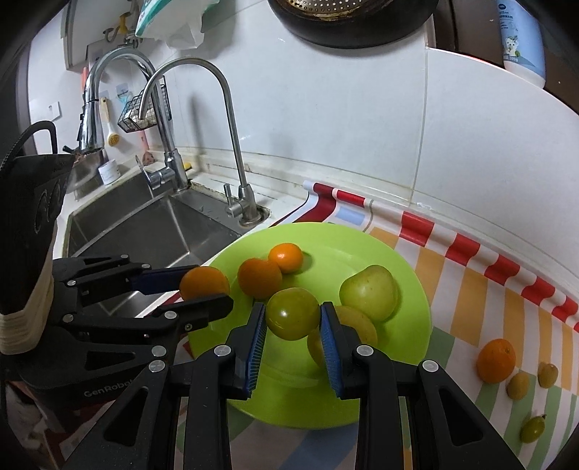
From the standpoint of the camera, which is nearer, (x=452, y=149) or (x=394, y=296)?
(x=394, y=296)

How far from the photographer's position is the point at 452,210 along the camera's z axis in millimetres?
223

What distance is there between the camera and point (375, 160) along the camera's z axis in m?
0.262

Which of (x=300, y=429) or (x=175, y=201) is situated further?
(x=175, y=201)

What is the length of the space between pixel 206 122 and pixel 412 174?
454 millimetres

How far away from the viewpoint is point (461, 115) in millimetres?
153

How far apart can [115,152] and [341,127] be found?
3.138 ft

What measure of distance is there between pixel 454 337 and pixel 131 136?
117.2 centimetres

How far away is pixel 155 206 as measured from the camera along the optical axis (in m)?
0.478

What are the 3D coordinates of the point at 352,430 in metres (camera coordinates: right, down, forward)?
(0.043, 0.131, 0.116)

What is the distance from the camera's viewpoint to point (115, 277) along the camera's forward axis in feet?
0.384

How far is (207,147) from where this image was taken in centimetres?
49.0

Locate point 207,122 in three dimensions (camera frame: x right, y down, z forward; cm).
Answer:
(-19.8, -29.5, 43.3)

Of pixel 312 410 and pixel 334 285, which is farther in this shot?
pixel 334 285

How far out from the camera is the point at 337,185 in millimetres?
306

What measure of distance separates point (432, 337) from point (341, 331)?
137 millimetres

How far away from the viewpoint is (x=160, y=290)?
0.470ft
